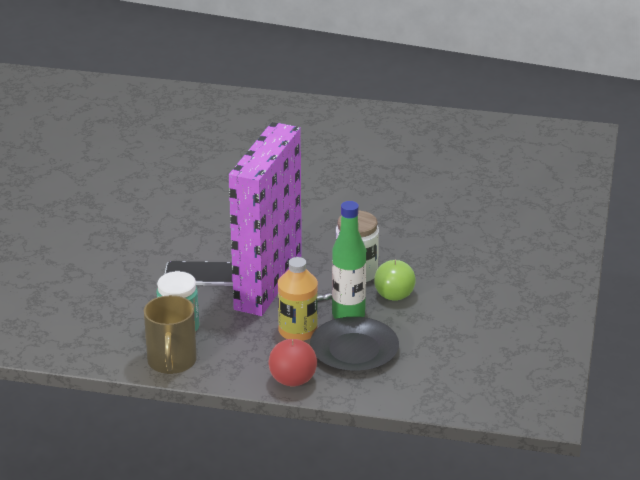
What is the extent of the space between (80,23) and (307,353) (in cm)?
298.0

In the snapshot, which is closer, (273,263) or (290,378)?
(290,378)

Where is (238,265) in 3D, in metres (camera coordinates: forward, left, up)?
(2.936, 0.145, -0.045)

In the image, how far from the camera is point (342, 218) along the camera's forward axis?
286.6 centimetres

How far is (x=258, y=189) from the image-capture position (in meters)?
2.83

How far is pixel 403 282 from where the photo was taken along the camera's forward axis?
297.9 centimetres

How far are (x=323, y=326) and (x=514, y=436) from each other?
16.51 inches

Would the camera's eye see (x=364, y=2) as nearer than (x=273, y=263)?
No

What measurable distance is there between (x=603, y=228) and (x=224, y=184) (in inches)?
30.14

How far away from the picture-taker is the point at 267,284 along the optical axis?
2.97 m

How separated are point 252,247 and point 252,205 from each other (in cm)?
8.8

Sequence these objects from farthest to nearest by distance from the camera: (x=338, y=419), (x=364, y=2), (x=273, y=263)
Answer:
(x=364, y=2) → (x=273, y=263) → (x=338, y=419)

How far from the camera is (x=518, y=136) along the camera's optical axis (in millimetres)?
3517

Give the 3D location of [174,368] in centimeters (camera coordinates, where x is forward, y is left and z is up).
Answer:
(283.6, 25.0, -22.1)

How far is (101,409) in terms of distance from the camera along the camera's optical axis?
3.83m

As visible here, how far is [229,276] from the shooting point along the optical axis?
3070mm

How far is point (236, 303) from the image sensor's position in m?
2.98
